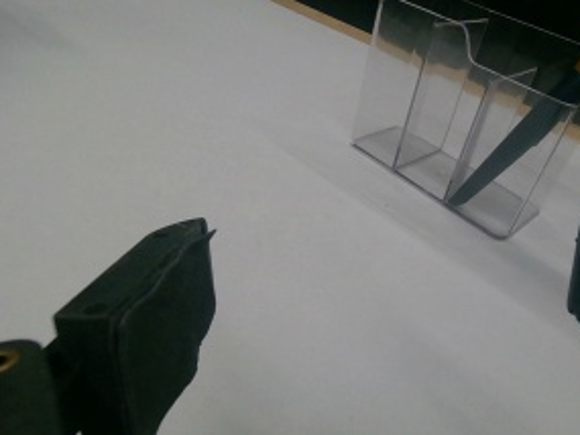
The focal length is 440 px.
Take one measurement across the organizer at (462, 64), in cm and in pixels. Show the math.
True span ≈ 11.9 cm
Edges: (434, 196), (504, 15)
Span in pixels = √((504 − 434)² + (196 − 15)²) = 194 px
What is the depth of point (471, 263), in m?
0.24
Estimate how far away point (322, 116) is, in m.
0.34
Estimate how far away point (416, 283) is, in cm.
21.9
